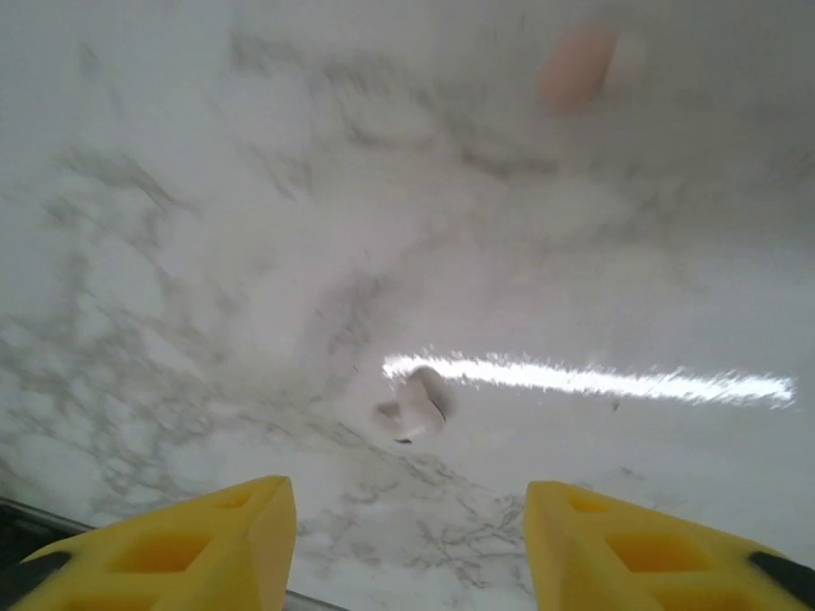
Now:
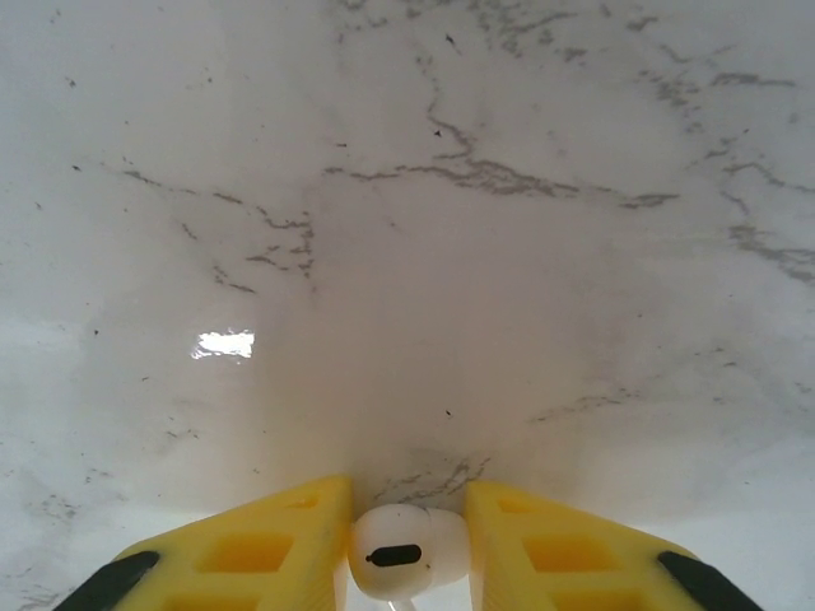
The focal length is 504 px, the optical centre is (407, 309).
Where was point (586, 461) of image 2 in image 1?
[429, 280]
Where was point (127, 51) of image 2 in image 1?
[253, 108]
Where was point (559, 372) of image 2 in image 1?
[407, 229]
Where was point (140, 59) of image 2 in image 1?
[256, 110]
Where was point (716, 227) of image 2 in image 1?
[454, 153]
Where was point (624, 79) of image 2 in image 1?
[404, 96]
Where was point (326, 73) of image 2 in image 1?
[308, 107]
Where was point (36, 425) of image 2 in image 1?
[222, 261]
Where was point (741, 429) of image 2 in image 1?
[497, 261]
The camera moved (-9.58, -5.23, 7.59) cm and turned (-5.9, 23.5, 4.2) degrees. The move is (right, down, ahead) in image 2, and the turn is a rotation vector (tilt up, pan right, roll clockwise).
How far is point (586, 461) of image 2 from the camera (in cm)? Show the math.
Match in image 1: (429, 280)
Lens distortion: small
With the camera's turn undone = (429, 280) rotated by (5.9, -23.5, -4.2) degrees = (208, 229)
Disparity in x = 208 - 586 = -378 px
Pixels from centre = 208 - 407 = -199 px
Depth = (focal length * move right - pixels from centre * move ahead) / disparity = (504 * (-9.58) - (-199) * 7.59) / (-378) = (-4828.32 - (-1510.41)) / (-378) = -3317.91 / (-378) = 8.8 cm
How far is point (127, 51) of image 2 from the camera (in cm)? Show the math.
Match in image 1: (253, 108)
Lens distortion: small
With the camera's turn undone = (253, 108) rotated by (5.9, -23.5, -4.2) degrees = (-67, 3)
Disparity in x = -67 - 127 = -194 px
Pixels from centre = -67 - 407 = -474 px
Depth = (focal length * move right - pixels from centre * move ahead) / disparity = (504 * (-9.58) - (-474) * 7.59) / (-194) = (-4828.32 - (-3597.66)) / (-194) = -1230.66 / (-194) = 6.3 cm
